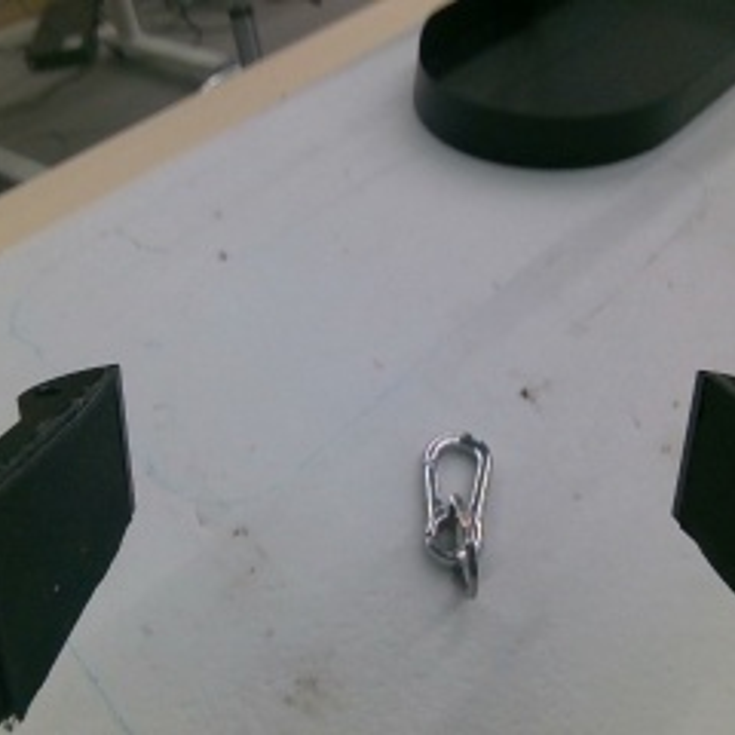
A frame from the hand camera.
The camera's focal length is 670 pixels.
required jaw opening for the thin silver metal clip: 1.8 centimetres
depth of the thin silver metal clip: 21.6 centimetres
